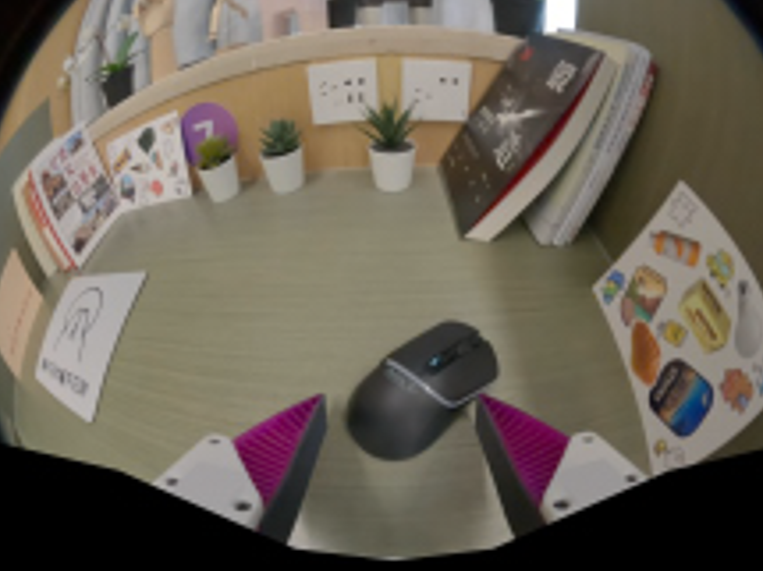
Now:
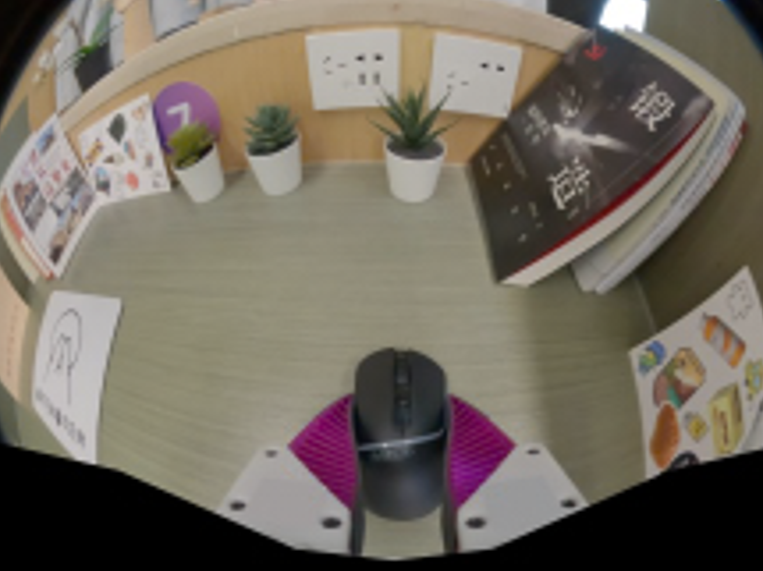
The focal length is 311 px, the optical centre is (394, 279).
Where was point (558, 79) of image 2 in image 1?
[502, 82]
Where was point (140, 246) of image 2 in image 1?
[164, 235]
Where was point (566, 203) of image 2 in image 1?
[505, 164]
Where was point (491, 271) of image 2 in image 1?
[457, 232]
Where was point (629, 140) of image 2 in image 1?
[546, 105]
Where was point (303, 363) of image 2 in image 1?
[302, 298]
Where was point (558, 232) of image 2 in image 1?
[501, 185]
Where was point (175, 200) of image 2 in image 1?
[195, 204]
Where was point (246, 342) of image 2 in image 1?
[256, 288]
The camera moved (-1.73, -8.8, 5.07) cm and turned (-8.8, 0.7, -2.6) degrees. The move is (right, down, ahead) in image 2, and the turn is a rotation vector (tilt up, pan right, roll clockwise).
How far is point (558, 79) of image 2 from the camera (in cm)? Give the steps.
Same point in image 1: (502, 82)
Lens distortion: too large to triangulate
Estimated depth ≈ 21.5 cm
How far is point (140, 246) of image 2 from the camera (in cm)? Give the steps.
Same point in image 1: (164, 235)
Lens distortion: too large to triangulate
Estimated depth ≈ 27.4 cm
